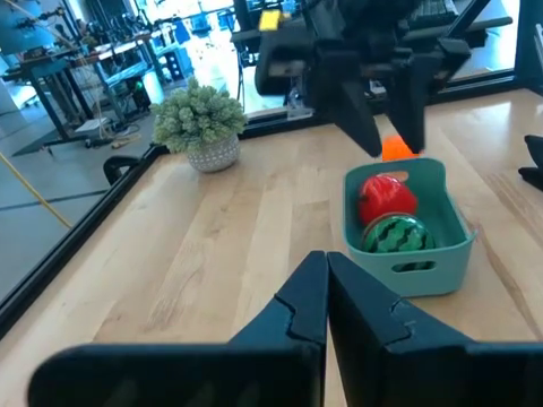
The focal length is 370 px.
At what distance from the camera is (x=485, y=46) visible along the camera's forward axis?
2.857ft

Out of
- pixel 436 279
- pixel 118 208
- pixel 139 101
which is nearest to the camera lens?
pixel 436 279

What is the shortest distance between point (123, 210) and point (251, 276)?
0.303 metres

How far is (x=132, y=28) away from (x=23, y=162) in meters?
1.866

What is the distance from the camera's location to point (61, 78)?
151.94 inches

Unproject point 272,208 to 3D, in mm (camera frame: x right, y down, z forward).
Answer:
(2, 7, 485)

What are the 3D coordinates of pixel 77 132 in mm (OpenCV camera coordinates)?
(-2012, -735, 3932)

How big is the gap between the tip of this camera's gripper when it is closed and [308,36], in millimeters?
209

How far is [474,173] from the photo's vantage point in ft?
1.440

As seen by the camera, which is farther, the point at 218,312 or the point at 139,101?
the point at 139,101

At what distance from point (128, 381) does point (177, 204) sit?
543 mm

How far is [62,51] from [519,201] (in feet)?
14.066

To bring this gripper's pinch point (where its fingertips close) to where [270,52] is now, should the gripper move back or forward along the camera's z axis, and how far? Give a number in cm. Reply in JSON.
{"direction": "forward", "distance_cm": 15.3}

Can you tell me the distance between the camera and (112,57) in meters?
4.154

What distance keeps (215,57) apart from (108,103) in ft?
4.462

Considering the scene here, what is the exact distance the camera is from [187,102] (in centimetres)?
56.7

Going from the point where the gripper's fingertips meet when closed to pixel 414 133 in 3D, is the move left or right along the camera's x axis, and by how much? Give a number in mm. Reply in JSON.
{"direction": "right", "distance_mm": 94}

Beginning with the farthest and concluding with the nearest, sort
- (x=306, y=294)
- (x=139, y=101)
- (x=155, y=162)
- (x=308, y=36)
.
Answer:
(x=139, y=101)
(x=155, y=162)
(x=308, y=36)
(x=306, y=294)

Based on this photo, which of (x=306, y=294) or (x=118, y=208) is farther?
(x=118, y=208)

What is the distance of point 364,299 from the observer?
0.074 m

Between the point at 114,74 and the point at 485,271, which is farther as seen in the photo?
the point at 114,74

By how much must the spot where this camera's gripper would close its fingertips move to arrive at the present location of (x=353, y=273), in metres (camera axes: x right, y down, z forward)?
(0.003, -0.003, -0.021)

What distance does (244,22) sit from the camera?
116.0cm

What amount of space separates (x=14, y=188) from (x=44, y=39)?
1.466 meters

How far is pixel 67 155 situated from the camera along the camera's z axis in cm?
389.4

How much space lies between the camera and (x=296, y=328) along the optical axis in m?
0.062

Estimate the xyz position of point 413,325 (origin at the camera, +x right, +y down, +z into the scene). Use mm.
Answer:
(25, 21, 62)
